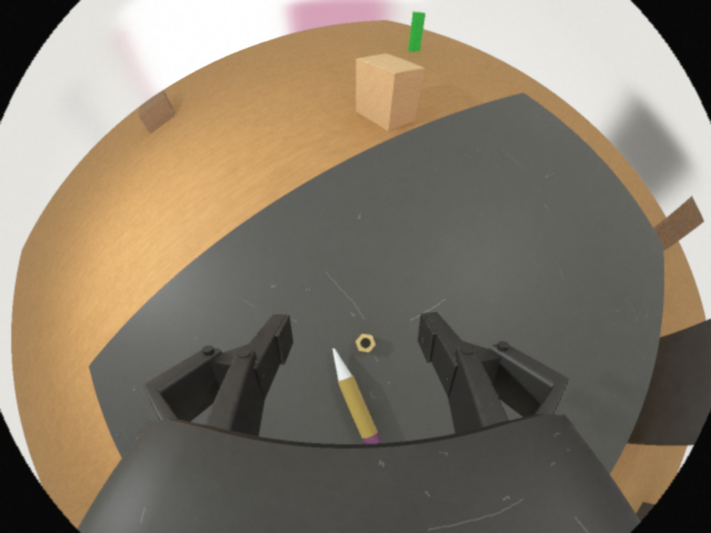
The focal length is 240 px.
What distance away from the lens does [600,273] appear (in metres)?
0.24

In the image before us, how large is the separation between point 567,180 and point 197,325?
25.86 inches

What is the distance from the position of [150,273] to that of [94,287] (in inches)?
25.45

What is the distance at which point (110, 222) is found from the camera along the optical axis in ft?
3.50

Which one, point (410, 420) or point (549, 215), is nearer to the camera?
point (410, 420)

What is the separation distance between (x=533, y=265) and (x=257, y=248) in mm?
346

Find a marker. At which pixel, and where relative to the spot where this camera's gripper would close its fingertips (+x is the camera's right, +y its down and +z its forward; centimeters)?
(356, 402), offset (0.1, 8.9, 7.6)

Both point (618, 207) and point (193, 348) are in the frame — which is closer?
point (193, 348)

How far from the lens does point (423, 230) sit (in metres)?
0.27

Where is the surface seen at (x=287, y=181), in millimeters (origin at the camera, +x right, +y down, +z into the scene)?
(-342, -425, 1108)

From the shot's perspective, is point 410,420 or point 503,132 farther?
point 503,132

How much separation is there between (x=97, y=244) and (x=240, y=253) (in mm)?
1920

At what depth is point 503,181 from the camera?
1.000 feet

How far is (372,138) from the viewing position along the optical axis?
4.068 feet

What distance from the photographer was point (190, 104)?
1626 mm

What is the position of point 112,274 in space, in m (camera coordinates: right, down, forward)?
(-1.480, 0.051, 0.910)

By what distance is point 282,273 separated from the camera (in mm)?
246

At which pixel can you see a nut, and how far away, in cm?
[366, 337], 21.3 cm

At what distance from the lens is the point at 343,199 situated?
284 millimetres
